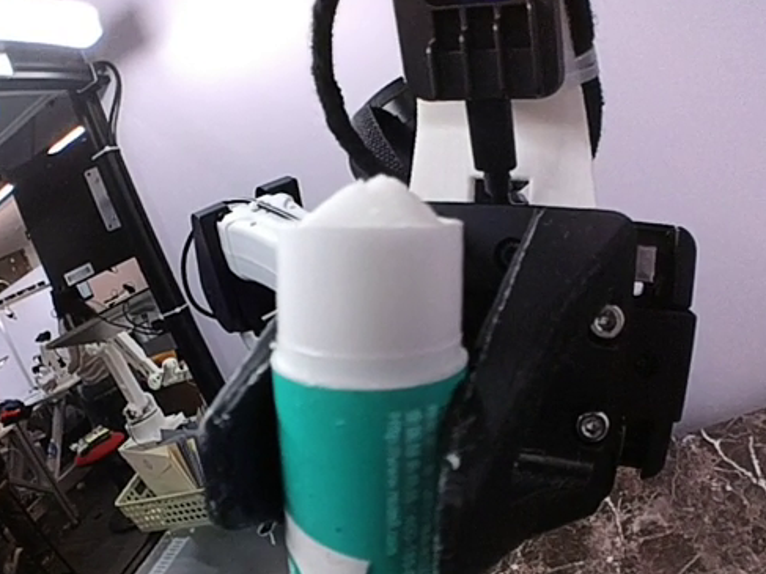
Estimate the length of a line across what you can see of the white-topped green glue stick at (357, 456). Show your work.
Physical size ≈ 1.7 cm
Opposite edges: (282, 456), (438, 456)
Size in the image = 438 - 282 = 156 px
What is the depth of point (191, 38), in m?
0.591
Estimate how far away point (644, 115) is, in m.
0.525
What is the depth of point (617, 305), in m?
0.097
